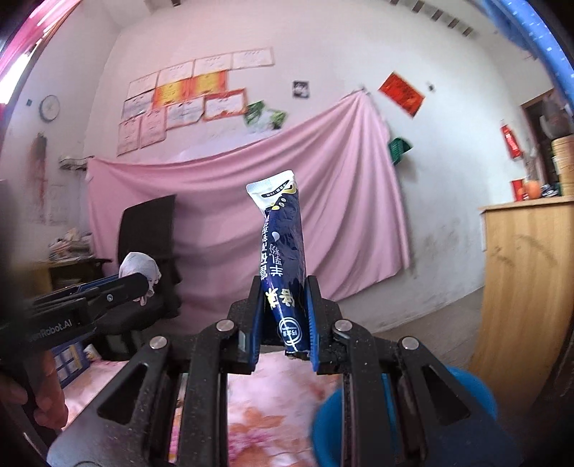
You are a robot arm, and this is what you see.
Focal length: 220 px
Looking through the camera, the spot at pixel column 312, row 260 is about 1102mm away.
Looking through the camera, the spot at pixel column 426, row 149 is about 1227mm away.
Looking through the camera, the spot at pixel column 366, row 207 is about 1116mm away.
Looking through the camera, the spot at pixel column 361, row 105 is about 1166mm away.
